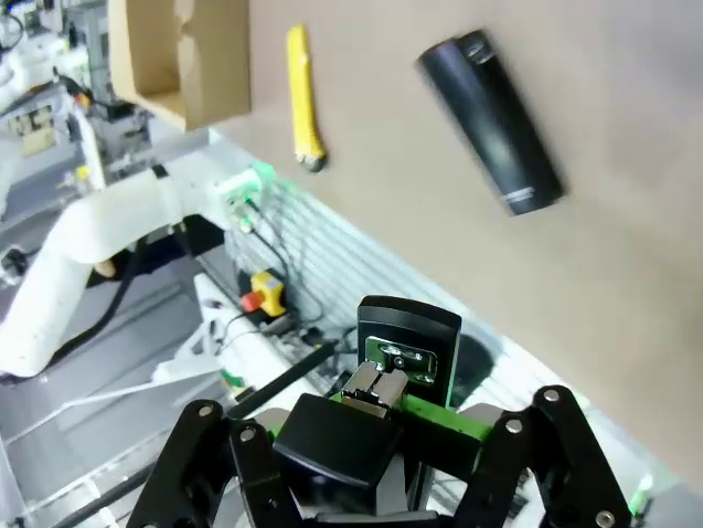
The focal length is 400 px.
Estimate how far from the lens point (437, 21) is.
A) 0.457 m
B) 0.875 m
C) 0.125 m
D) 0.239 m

D

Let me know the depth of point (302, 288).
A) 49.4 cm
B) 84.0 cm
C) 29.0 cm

B

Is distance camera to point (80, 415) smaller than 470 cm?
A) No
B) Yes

B

